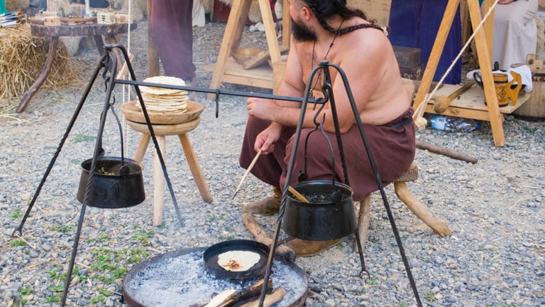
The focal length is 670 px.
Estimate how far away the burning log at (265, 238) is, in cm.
374.0
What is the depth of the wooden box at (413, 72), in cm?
610.5
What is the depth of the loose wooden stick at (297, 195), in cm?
273.6
